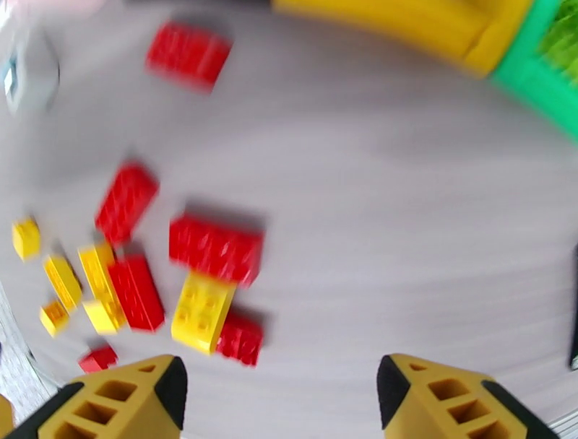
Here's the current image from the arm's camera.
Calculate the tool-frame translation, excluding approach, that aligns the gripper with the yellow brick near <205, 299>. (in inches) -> 2.2 inches left, 2.0 inches down
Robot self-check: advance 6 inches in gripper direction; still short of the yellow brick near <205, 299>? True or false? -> false
